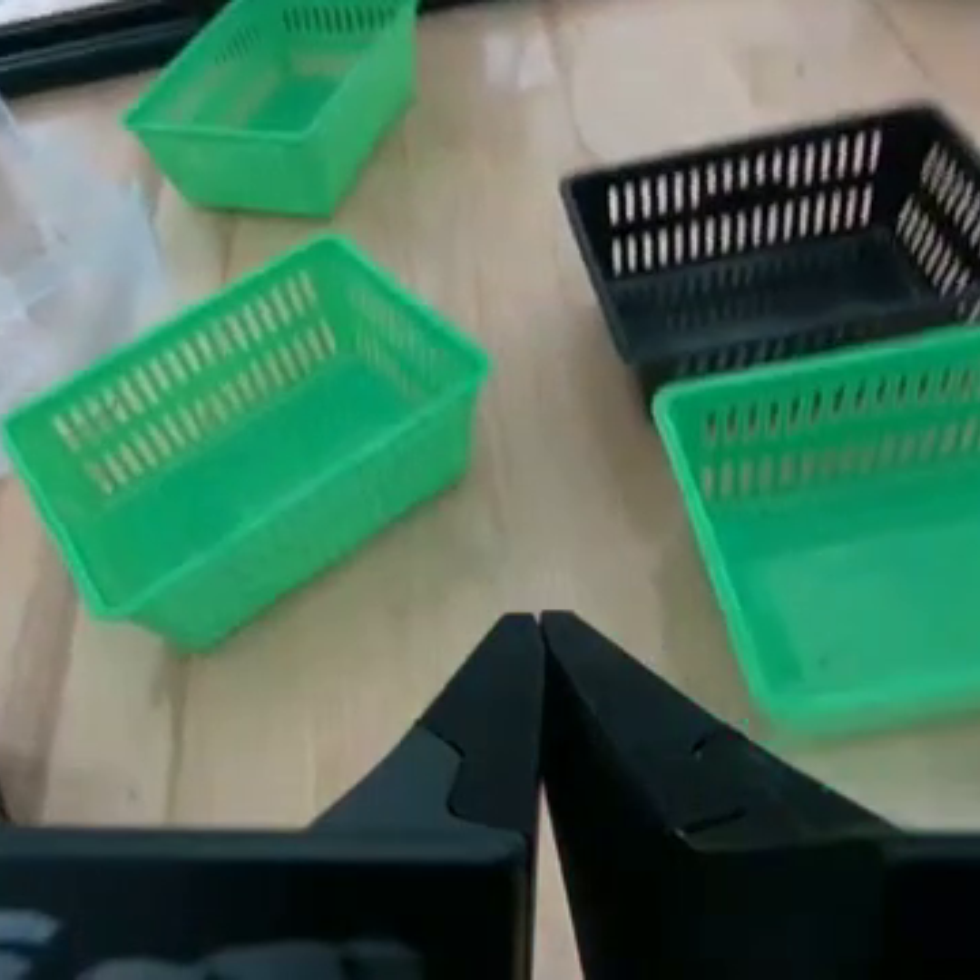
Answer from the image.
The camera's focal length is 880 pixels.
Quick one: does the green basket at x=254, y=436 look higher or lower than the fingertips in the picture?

Higher.

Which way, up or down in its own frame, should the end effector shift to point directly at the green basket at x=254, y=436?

Down.

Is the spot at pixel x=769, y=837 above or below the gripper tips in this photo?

Below.

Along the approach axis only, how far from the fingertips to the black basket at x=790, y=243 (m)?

0.30 m.

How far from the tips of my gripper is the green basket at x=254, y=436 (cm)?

28 cm.

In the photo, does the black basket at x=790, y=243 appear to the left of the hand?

No.

